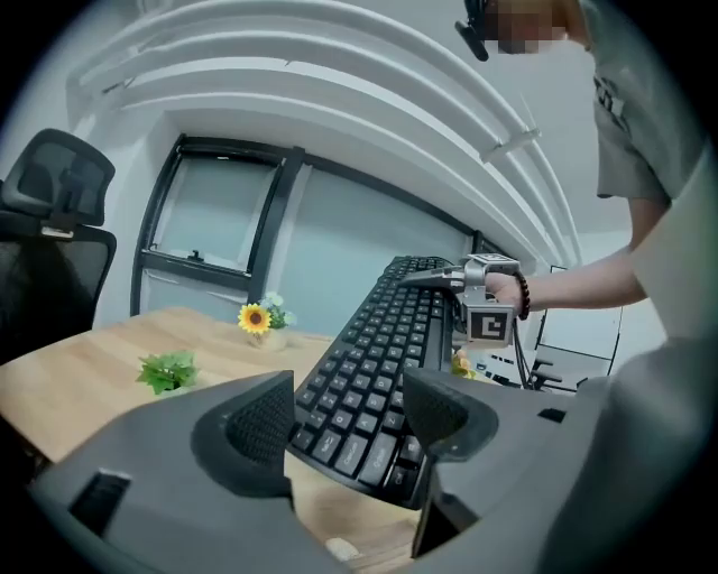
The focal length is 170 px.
Depth check: which is nearer the camera, pixel column 254, row 321 or pixel column 322, row 269?
Answer:
Pixel column 254, row 321
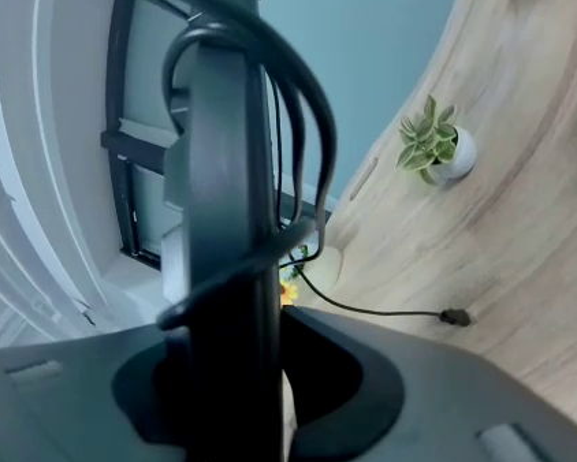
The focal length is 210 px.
Depth check: which is nearer the camera, pixel column 373, row 248 or pixel column 440, row 136?
Answer:
Pixel column 440, row 136
